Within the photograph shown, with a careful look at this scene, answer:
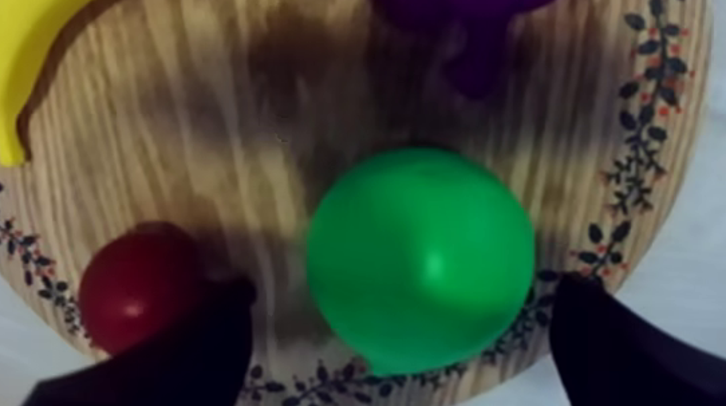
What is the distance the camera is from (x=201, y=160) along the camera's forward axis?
0.191 metres

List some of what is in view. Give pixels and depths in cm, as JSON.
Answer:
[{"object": "small red fruit", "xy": [139, 284], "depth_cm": 16.4}]

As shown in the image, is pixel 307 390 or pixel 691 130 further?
pixel 307 390

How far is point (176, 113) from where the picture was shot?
0.607ft

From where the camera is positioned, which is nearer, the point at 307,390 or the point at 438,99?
the point at 438,99

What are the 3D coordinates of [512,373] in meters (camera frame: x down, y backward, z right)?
(0.073, -0.206, 0.063)

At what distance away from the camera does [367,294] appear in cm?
14.5

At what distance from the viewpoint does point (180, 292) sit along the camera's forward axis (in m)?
0.172

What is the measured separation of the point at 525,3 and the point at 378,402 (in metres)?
0.171

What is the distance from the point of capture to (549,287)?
192mm

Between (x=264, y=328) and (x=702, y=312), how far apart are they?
203mm

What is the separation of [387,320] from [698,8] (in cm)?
15.4

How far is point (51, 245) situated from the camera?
0.200 m

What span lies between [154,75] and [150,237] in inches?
2.37

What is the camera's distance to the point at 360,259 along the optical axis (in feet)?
0.470

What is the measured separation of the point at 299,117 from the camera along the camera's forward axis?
0.184 m

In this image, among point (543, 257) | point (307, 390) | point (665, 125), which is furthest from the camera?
point (307, 390)

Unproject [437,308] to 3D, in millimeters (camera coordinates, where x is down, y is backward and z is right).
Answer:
(30, -142, 21)
